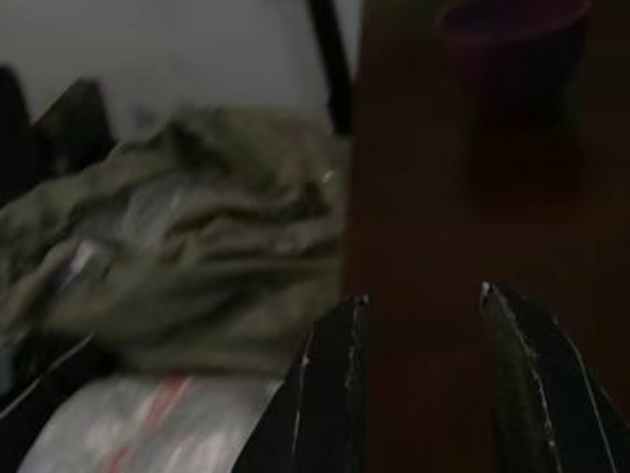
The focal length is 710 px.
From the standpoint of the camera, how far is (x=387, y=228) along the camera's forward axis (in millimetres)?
360

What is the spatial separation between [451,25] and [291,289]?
19.38 inches

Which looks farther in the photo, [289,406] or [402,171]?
[402,171]

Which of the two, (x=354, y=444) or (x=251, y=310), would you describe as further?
(x=251, y=310)

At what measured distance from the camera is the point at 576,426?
7.5 centimetres

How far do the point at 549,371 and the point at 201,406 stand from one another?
2.598ft

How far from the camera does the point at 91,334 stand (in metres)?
0.92

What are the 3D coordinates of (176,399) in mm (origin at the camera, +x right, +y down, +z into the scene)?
(-165, 196, 874)

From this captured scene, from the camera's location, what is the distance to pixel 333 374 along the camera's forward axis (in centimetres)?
8.5

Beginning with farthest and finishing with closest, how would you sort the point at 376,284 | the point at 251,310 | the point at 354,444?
the point at 251,310 → the point at 376,284 → the point at 354,444

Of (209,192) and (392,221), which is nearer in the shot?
(392,221)

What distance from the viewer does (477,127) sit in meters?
0.42

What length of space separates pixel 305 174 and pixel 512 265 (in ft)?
2.41

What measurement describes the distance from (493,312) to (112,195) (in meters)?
1.01

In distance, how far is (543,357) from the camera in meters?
0.09

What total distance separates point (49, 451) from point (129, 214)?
32.7 centimetres

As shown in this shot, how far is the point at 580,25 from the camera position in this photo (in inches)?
15.02

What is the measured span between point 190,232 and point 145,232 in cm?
8.0

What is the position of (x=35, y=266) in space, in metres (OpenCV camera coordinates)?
(-0.388, 0.042, 1.025)

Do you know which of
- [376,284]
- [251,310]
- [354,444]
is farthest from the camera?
[251,310]

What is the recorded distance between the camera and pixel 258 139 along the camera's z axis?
107.9 centimetres

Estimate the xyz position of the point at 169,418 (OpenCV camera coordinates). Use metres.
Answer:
(-0.168, 0.212, 0.846)

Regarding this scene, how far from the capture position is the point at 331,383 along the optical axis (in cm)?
8.4
